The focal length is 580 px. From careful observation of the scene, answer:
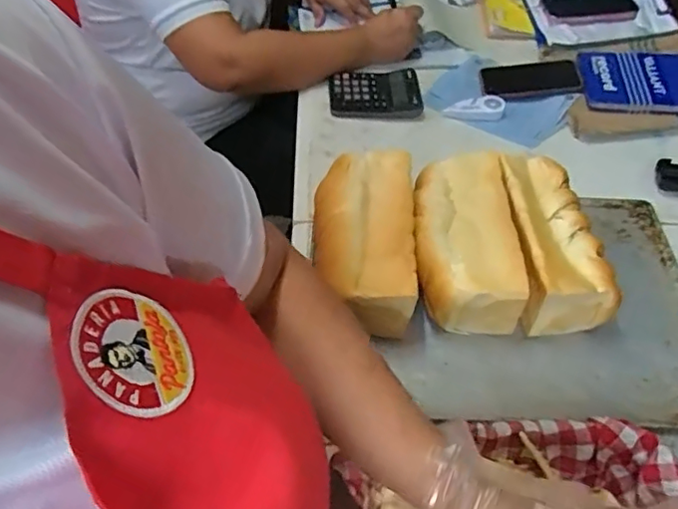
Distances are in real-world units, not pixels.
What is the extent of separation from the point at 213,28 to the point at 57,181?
716mm

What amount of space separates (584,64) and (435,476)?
2.612ft

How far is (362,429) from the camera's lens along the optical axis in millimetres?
363

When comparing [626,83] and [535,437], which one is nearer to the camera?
[535,437]

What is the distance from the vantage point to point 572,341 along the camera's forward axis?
65.4 cm

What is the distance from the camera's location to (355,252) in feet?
2.030

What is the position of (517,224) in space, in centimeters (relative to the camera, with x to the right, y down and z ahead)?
(20.2, -3.3, 65.3)

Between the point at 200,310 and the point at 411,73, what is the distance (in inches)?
29.63

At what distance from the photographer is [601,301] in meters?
0.610

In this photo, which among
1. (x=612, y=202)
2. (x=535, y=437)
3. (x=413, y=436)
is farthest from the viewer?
(x=612, y=202)

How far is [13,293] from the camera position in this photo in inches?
7.34

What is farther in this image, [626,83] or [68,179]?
[626,83]

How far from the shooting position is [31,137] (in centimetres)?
19.7

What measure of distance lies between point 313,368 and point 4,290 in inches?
8.54

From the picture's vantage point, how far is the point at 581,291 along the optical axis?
604 millimetres

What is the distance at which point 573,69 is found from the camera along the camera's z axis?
0.930 m

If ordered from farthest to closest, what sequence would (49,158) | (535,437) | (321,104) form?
(321,104) > (535,437) > (49,158)

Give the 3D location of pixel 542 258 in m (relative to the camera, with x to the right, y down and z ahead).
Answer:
(0.219, 0.005, 0.620)

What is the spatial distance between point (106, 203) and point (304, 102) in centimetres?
69.8

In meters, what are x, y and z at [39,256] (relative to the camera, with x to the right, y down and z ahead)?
(-0.101, 0.001, 0.195)

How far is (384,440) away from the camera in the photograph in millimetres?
356

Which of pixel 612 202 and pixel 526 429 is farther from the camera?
pixel 612 202
